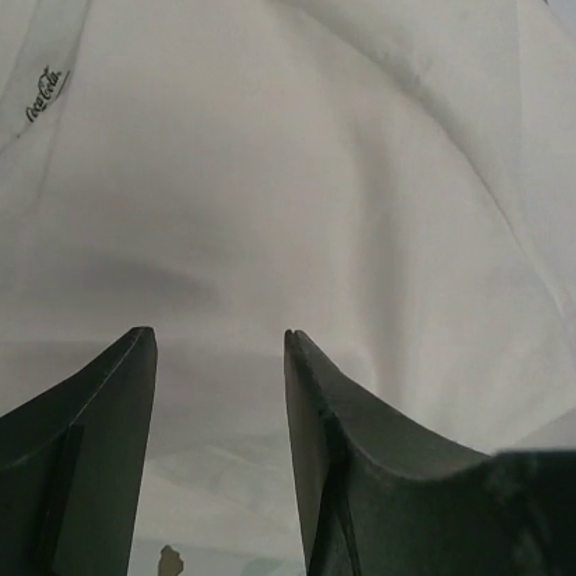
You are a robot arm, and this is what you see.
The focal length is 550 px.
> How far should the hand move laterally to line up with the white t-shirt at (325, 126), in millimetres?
Probably 35 millimetres to the right.
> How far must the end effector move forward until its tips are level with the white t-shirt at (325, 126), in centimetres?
About 7.8 centimetres along the axis.
